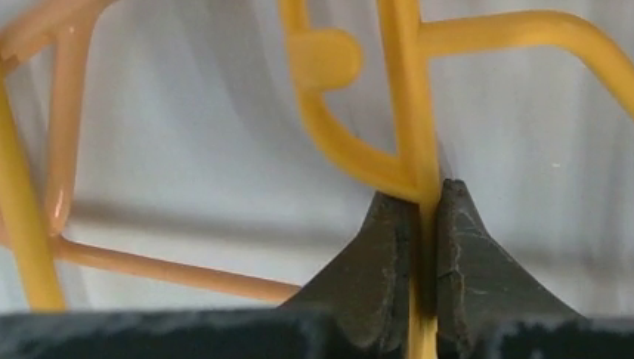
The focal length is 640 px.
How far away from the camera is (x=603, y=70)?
0.349 feet

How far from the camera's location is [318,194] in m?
0.157

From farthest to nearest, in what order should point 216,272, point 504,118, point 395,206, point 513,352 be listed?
1. point 216,272
2. point 504,118
3. point 395,206
4. point 513,352

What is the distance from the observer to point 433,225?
0.388 ft

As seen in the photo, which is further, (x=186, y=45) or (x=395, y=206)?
(x=186, y=45)

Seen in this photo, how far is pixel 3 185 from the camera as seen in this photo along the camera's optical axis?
0.156 metres

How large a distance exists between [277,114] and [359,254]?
0.062m

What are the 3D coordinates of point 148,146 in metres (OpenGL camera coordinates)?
(-0.039, 0.008, -0.161)

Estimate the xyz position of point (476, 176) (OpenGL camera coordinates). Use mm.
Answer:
(38, 1, -149)

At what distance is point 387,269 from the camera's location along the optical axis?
0.309 feet

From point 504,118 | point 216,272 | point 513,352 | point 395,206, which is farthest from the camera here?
point 216,272

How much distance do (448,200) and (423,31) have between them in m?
0.034

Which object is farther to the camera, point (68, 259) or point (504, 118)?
point (68, 259)

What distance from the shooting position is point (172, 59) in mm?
154

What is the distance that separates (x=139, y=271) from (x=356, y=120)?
0.212ft

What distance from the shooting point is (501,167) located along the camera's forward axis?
148 millimetres

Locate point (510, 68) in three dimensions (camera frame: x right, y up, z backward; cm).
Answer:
(4.5, 2.5, -14.0)

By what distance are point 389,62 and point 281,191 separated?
0.175 feet

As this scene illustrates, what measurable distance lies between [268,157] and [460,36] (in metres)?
0.062

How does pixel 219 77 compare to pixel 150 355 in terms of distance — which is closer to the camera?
pixel 150 355

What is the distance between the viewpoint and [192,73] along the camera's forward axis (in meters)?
0.154

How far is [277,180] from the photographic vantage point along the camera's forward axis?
0.158m
